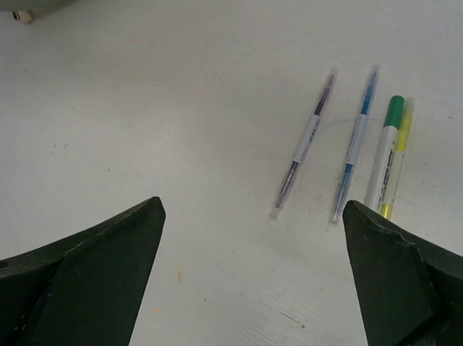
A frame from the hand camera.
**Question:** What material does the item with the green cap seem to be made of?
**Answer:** It seems to be made of plastic.

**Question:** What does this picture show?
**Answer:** Four pens or markers lie side by side on a pale surface, with two dark gripper fingers reaching in from the bottom corners.

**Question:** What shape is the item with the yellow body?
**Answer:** Long, thin and straight

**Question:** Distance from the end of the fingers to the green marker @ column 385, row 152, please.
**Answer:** 187 millimeters

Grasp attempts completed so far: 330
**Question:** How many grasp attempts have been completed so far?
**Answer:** So far, 330 grasp attempts have been completed.

